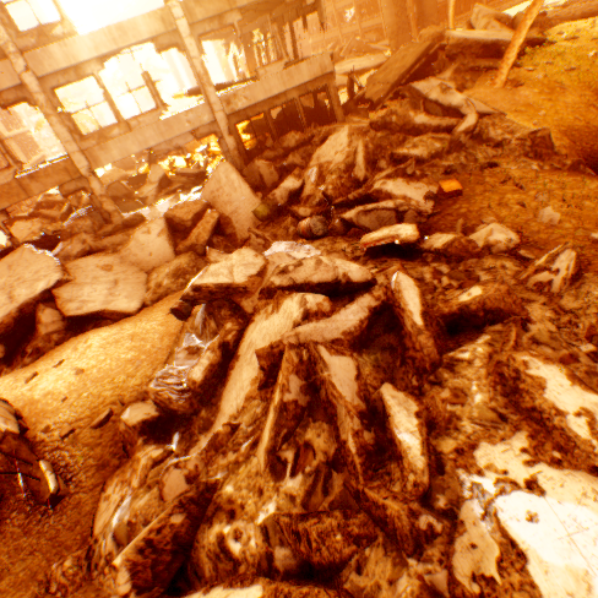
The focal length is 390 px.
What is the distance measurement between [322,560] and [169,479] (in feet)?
9.30

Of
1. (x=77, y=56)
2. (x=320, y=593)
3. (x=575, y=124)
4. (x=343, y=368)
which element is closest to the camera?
(x=320, y=593)

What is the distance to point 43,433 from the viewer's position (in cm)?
853

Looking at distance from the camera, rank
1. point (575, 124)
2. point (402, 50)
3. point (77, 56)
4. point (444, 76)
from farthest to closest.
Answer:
point (402, 50) > point (444, 76) > point (575, 124) > point (77, 56)

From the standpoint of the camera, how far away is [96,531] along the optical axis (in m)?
6.60

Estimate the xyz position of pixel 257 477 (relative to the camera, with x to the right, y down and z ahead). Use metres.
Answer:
(-0.46, 2.01, 4.64)

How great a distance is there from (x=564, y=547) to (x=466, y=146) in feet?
33.5

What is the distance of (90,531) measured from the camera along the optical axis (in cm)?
672

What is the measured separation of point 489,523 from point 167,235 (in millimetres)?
11860

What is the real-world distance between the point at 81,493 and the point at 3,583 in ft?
4.77

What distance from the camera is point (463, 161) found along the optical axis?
10.4 metres

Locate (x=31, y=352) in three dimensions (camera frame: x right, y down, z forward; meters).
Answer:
(-7.56, 1.45, 11.42)

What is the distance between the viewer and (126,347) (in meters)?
10.1

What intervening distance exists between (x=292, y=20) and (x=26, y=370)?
1701 centimetres

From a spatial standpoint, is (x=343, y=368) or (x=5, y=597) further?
(x=5, y=597)

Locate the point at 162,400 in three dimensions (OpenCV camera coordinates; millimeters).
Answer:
(-2311, 1685, 6861)

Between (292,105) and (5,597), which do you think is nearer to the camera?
(5,597)

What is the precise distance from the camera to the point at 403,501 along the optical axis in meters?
3.65

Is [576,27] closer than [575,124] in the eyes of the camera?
No

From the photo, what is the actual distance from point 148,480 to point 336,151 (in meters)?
10.4

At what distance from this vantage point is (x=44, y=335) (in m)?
11.4

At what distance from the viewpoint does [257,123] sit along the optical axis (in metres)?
19.8

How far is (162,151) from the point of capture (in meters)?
14.0
